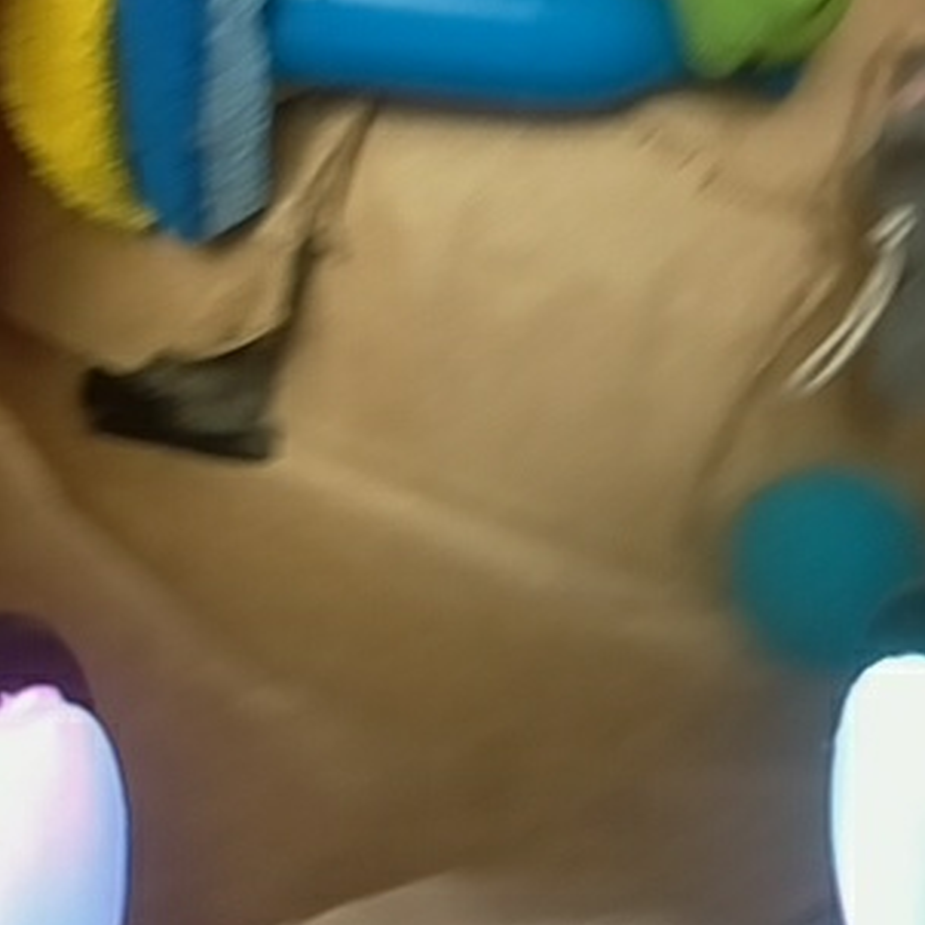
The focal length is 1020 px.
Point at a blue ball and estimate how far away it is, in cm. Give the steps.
Pixel: (828, 558)
Edge pixels: (753, 633), (885, 484)
Size in the image = sqrt((885 - 753)**2 + (633 - 484)**2) = 199 px
Actual size ~ 3.9 cm
Distance from the camera = focal length * actual size / size in the image = 1020 * 3.9 / 199 = 20.0 cm
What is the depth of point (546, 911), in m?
0.124
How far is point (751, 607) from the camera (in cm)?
20.1
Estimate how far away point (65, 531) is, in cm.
18.3
